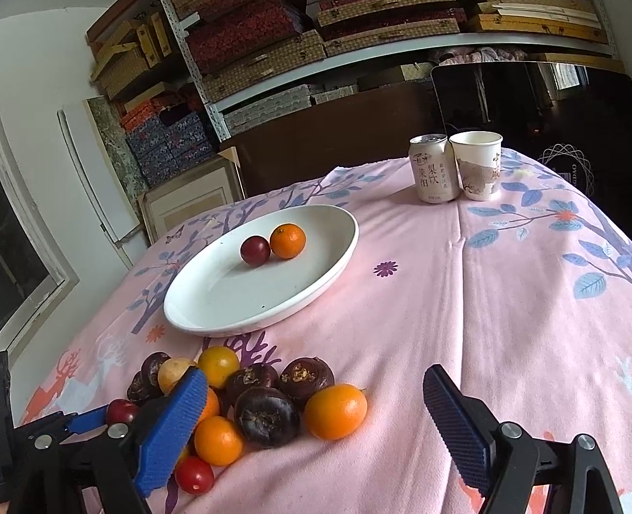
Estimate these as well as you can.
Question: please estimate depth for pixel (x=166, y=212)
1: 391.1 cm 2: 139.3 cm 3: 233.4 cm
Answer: 2

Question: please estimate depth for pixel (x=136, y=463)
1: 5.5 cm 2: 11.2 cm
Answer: 1

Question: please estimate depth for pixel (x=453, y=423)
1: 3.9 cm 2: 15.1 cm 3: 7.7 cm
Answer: 3

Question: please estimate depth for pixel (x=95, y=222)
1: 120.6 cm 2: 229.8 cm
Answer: 1

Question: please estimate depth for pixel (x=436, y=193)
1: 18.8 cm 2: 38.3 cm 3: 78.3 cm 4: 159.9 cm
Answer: 2

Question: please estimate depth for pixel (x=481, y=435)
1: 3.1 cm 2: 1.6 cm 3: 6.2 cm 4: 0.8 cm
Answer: 3

